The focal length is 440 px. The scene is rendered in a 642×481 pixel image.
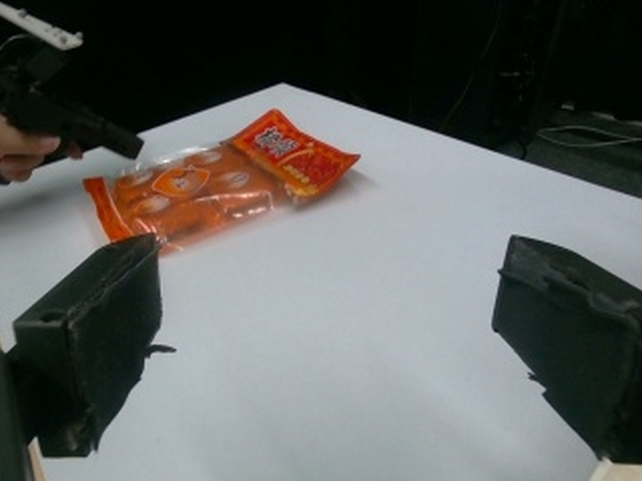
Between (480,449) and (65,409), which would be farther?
(480,449)

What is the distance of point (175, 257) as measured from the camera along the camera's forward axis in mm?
374

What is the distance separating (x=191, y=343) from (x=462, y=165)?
0.340 meters

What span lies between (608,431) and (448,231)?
32.7 centimetres

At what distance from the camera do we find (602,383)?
0.073 meters

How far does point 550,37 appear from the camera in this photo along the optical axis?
1.412m

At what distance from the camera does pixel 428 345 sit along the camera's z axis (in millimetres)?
294

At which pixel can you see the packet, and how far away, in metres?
(211, 185), 0.429 metres

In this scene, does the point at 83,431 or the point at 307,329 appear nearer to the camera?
the point at 83,431

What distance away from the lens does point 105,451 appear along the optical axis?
238 mm

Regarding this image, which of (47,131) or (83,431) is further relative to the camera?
(47,131)

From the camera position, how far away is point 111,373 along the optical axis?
0.072 meters

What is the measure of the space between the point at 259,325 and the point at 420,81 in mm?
1452

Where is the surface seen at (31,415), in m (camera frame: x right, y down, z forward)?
(-0.045, 0.027, 0.064)

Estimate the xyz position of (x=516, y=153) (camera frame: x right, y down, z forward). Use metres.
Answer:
(0.768, -0.346, 1.791)

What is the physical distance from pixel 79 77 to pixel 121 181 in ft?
2.650

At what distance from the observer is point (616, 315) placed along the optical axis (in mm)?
70

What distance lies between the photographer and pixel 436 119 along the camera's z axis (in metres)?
1.626
